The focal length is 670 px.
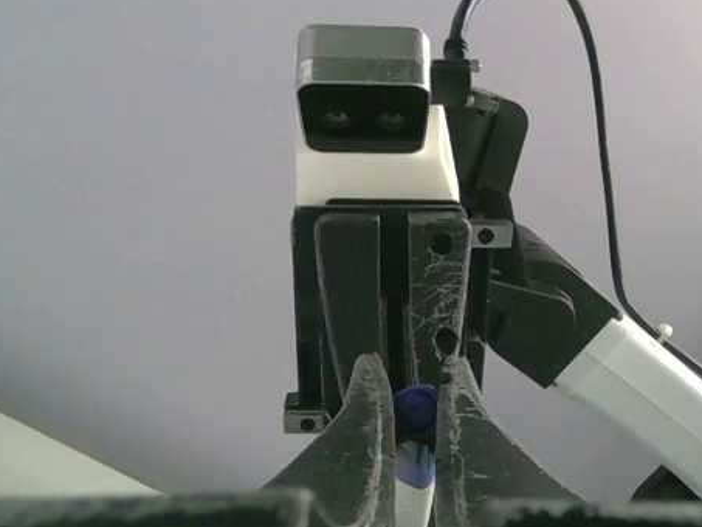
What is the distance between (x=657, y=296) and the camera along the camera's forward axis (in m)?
0.683

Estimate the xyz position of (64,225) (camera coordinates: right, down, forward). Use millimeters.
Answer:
(-296, -38, 734)

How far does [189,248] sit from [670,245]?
50.6 centimetres

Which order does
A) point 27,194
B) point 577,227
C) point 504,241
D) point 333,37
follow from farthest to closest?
point 27,194 → point 577,227 → point 504,241 → point 333,37

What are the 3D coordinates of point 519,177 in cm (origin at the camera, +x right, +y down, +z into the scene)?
(17.3, -8.7, 66.7)

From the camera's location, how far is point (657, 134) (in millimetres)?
643

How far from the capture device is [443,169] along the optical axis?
0.239m

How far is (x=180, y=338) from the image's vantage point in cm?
75.1

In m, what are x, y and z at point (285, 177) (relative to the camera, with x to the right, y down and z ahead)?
(-0.064, -0.087, 0.697)

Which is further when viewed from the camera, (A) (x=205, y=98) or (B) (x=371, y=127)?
(A) (x=205, y=98)

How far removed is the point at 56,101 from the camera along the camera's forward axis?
70.5cm

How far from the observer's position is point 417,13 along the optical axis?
64.5 centimetres

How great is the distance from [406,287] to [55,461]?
60.8cm

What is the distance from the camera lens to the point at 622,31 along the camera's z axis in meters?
0.624

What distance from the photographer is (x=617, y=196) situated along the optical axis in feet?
2.171

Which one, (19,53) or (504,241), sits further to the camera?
(19,53)

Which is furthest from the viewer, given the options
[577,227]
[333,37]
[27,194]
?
[27,194]

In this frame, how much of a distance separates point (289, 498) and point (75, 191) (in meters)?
0.748

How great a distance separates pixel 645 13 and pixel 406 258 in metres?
0.530

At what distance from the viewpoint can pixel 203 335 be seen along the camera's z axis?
74.8 centimetres

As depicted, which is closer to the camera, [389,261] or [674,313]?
[389,261]

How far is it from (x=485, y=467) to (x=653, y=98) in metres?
0.649

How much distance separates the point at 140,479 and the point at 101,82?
442 mm
